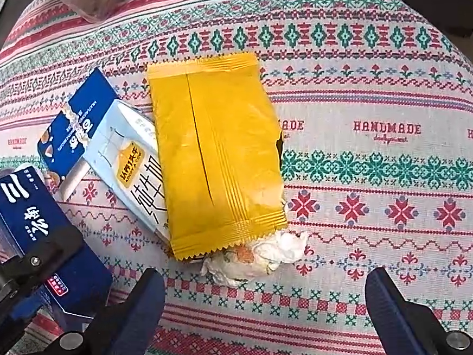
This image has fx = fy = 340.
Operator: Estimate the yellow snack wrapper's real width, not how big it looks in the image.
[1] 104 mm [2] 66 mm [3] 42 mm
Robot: 2
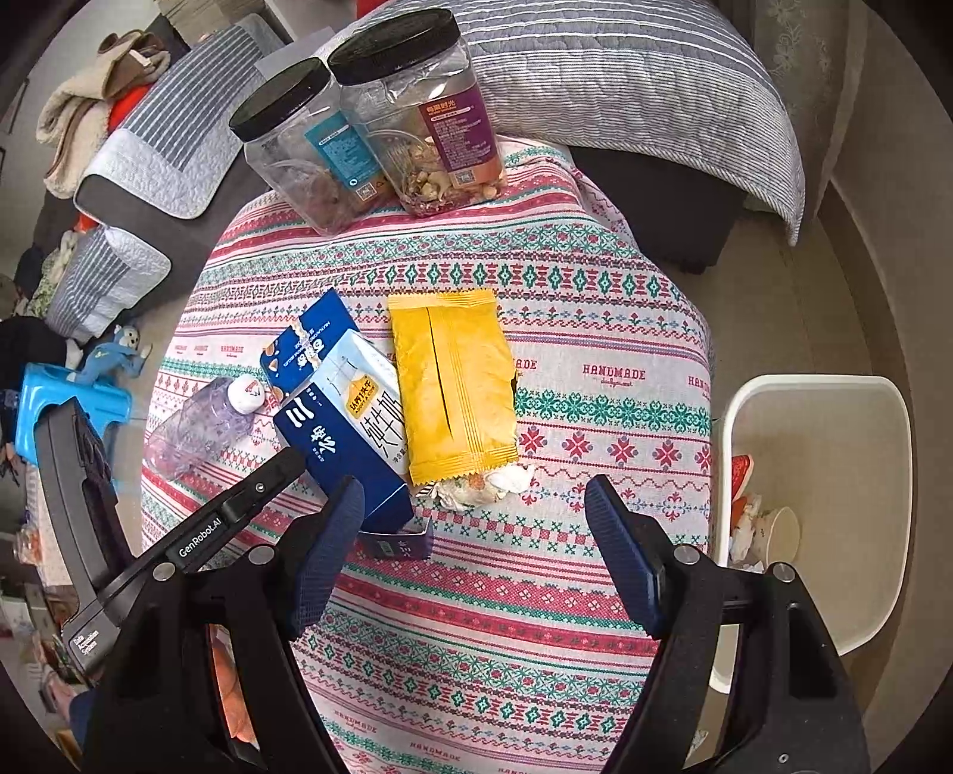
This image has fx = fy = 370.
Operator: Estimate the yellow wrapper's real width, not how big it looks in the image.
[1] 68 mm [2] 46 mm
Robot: 1
